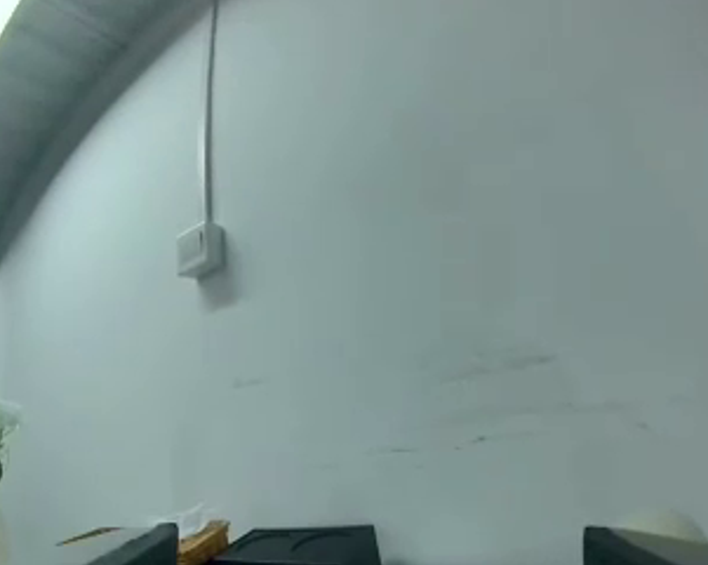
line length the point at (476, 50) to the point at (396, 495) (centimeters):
69
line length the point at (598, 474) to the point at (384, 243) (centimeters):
41
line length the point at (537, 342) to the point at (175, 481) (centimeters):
74
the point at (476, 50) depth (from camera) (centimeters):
53
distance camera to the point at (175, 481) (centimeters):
64
